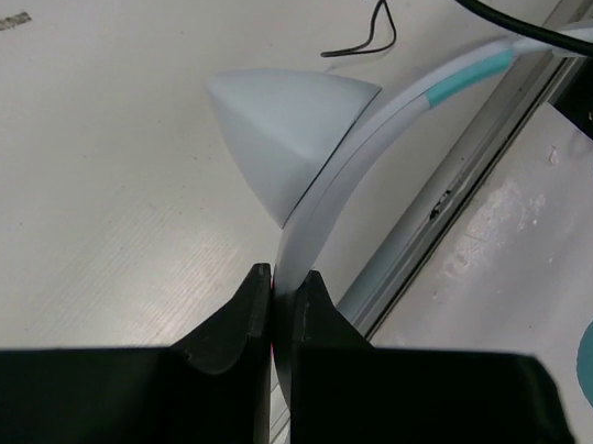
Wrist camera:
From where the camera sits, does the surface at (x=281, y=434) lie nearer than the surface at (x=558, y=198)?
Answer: yes
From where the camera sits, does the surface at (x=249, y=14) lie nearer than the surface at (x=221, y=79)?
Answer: no
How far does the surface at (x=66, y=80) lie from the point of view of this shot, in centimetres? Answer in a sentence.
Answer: The distance from the camera to the surface at (x=66, y=80) is 38.9 centimetres.
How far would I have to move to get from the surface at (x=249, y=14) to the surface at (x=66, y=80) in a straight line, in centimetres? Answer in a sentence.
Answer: In the real scene, the surface at (x=249, y=14) and the surface at (x=66, y=80) are separated by 17.6 centimetres, point to point.
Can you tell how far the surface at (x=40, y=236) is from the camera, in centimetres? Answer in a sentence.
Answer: Along the camera's viewing axis, the surface at (x=40, y=236) is 37.5 centimetres out.
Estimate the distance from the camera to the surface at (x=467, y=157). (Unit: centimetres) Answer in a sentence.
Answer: Measured from the camera, the surface at (x=467, y=157) is 41.7 centimetres away.
